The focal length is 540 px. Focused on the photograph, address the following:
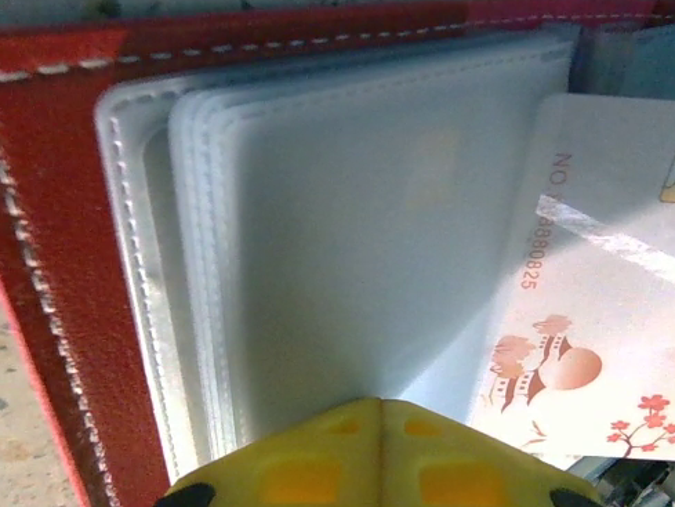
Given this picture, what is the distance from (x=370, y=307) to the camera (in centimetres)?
7.7

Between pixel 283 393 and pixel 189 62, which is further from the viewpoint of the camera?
pixel 283 393

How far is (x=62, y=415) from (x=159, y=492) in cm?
2.4

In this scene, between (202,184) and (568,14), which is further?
(568,14)

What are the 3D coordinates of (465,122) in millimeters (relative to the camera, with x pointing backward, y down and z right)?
(-69, -17, 17)

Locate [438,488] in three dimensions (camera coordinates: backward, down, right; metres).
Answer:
(-0.072, 0.031, 0.014)

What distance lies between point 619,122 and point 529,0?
0.074 feet

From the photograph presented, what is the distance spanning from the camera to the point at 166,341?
2.47 inches

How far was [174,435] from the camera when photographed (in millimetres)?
73

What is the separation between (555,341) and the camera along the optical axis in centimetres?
10.3

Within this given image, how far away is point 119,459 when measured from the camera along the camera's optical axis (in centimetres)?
7.1

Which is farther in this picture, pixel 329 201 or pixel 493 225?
pixel 493 225

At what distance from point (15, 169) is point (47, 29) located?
12 millimetres

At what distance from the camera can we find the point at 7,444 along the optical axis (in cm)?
7.1

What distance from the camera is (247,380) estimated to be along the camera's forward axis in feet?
0.228

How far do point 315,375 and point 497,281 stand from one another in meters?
0.039

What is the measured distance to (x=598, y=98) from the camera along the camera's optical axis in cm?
7.5

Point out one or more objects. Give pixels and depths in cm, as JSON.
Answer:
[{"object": "white VIP card", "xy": [620, 274], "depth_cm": 9.2}]
